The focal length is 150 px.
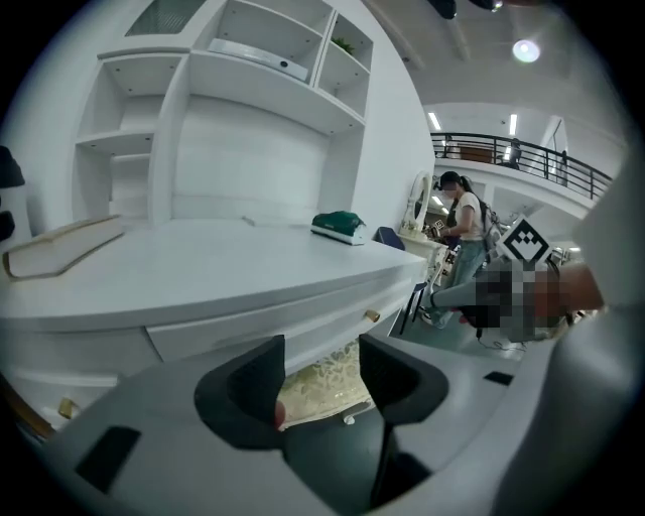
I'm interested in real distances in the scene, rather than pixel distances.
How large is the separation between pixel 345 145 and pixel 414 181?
51.96 inches

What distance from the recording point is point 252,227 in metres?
0.44

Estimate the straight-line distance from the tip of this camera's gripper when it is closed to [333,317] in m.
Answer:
0.11

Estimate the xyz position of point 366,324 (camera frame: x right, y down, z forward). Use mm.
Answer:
(92, 133, 296)

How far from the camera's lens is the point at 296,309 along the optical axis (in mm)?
165

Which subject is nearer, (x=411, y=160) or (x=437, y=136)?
(x=411, y=160)

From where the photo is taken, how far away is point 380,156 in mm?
1007

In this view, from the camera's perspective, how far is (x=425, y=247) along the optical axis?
1302 mm

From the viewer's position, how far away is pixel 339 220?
0.42 m

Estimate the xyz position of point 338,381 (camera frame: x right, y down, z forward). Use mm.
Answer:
(44, 327, 343)

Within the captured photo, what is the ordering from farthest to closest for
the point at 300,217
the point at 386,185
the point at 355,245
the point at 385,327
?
the point at 386,185 > the point at 300,217 > the point at 385,327 > the point at 355,245

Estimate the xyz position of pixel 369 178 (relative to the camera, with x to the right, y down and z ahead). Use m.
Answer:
(0.349, -0.599, 1.015)

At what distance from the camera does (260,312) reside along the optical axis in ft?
0.45

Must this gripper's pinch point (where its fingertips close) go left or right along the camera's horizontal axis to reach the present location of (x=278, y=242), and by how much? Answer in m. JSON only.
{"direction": "left", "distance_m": 0.099}

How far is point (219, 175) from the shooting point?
1.620 ft

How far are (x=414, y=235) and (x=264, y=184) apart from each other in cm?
146.3

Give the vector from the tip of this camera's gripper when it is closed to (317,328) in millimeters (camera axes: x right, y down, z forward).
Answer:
(-13, 41, 90)

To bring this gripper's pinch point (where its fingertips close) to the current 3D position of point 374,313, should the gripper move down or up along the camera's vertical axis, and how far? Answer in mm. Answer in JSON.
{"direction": "down", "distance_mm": 48}

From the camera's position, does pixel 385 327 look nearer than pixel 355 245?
No

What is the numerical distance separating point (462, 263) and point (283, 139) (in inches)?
65.75

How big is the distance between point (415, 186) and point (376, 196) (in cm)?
77.7

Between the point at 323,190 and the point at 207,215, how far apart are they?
57.9 cm

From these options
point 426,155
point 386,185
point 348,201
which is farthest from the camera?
point 426,155

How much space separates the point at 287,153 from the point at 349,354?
0.86 metres

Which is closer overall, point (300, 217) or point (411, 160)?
point (300, 217)

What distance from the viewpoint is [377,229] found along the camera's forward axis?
1.30m

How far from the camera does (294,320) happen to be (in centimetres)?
17.0
